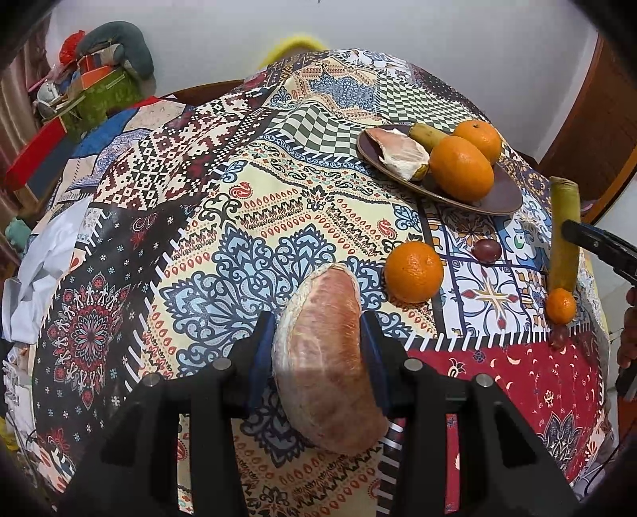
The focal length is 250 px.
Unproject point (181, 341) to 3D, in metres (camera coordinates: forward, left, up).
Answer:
(0.101, 0.068, -0.042)

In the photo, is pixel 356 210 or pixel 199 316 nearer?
pixel 199 316

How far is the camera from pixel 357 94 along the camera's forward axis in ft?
1.121

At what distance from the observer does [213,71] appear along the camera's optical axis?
99.5cm

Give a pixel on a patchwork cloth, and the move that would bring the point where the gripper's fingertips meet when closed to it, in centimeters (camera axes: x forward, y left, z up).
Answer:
(279, 199), offset (4.0, 2.8, 7.6)

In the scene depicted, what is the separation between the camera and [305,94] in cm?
32.6

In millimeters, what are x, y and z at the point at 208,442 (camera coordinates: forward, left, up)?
(43, 28, -46)

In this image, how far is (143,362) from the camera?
0.311ft

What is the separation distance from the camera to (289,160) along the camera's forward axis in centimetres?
19.9

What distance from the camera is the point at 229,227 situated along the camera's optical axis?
0.472ft

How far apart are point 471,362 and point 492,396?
7.6cm

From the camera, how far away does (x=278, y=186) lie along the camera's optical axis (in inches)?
6.92

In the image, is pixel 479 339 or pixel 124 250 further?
pixel 124 250

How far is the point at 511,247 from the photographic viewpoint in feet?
0.576

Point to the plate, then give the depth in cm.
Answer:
(502, 195), 20.3 cm

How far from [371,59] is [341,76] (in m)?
0.126

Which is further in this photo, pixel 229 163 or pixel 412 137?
pixel 412 137

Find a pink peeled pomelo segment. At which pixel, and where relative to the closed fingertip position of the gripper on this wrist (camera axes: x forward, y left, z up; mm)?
(323, 354), offset (-33, -2, -6)

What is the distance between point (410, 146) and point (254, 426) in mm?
254

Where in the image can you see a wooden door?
(597,119)

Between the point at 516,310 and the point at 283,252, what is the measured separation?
18.0 cm
